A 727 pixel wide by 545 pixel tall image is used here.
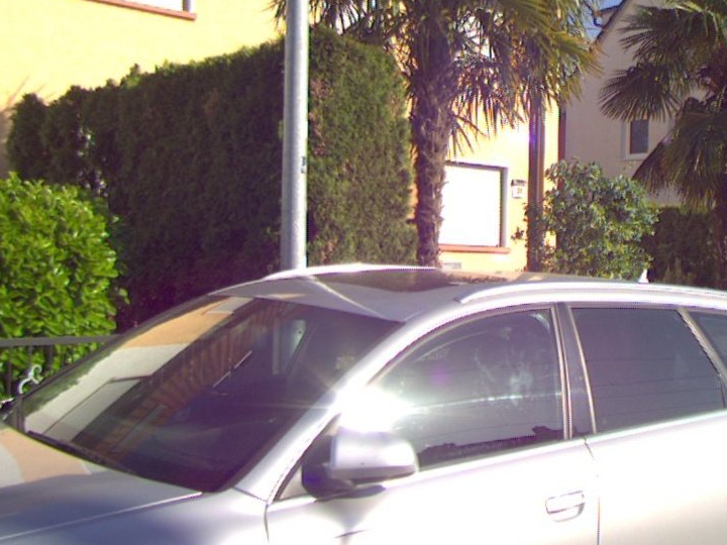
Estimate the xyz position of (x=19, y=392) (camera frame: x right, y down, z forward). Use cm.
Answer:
(-117, 39, 349)

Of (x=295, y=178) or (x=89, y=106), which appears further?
(x=89, y=106)

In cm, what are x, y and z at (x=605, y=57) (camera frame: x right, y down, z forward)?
(203, -173, 830)

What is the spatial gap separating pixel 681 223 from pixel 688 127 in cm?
917

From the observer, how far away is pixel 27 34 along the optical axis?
37.9 ft

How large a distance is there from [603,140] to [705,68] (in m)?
17.0

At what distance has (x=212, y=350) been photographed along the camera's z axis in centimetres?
289

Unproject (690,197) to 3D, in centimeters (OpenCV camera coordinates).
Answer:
(429, -95, 1292)

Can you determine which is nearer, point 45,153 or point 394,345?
point 394,345

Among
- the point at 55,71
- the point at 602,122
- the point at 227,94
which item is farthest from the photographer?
the point at 602,122

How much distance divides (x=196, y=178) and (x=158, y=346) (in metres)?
4.10

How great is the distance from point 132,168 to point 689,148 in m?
6.74

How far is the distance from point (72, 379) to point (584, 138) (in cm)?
2783

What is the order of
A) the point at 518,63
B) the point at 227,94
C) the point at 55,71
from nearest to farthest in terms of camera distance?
the point at 227,94
the point at 518,63
the point at 55,71

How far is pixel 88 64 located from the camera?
11960mm

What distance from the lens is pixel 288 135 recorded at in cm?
633

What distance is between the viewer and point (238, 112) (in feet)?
22.5

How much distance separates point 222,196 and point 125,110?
1932mm

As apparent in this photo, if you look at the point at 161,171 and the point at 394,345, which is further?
the point at 161,171

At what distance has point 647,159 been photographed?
13.0 m

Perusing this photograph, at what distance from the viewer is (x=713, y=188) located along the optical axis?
1311cm

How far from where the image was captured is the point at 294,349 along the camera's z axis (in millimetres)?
2802

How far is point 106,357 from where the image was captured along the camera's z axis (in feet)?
11.3
